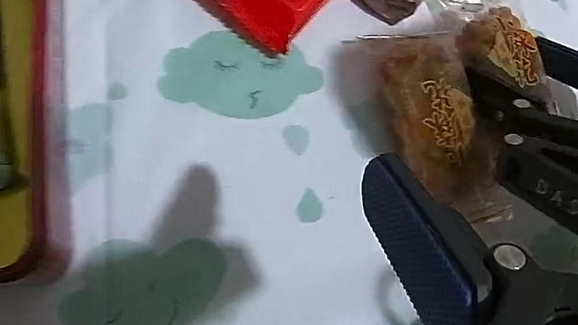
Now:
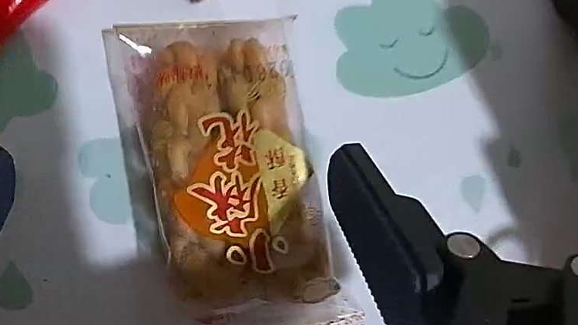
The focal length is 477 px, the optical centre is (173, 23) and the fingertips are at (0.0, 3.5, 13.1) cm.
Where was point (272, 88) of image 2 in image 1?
[452, 67]
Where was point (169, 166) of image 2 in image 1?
[409, 110]
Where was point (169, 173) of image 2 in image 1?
[409, 114]
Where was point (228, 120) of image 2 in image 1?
[435, 84]
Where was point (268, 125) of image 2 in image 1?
[454, 86]
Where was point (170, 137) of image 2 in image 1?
[408, 95]
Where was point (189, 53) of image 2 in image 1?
[409, 50]
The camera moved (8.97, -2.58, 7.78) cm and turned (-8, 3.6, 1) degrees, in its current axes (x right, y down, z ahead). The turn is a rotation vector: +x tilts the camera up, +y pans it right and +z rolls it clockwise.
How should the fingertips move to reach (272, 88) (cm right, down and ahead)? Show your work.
In image 1: (452, 67)
Lens distortion: too large to triangulate
Depth by eye ≈ 12.0 cm
Right of the camera = (x - centre x) · depth / focal length = (272 - 173) · 12.0 / 477 = 2.5 cm
Down from the camera = (y - centre y) · depth / focal length = (88 - 23) · 12.0 / 477 = 1.6 cm
From the fingertips = (right, down, depth) - fingertips = (2.5, 1.6, 12.0) - (0.0, 3.5, 13.1) = (2.5, -1.9, -1.1) cm
Would the fingertips close on that exact spot? no
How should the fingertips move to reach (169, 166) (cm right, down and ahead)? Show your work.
In image 1: (409, 110)
Lens distortion: too large to triangulate
Depth by eye ≈ 11.4 cm
Right of the camera = (x - centre x) · depth / focal length = (169 - 173) · 11.4 / 477 = -0.1 cm
Down from the camera = (y - centre y) · depth / focal length = (166 - 23) · 11.4 / 477 = 3.4 cm
From the fingertips = (right, down, depth) - fingertips = (-0.1, 3.4, 11.4) - (0.0, 3.5, 13.1) = (-0.1, -0.1, -1.7) cm
Would the fingertips close on that exact spot? yes
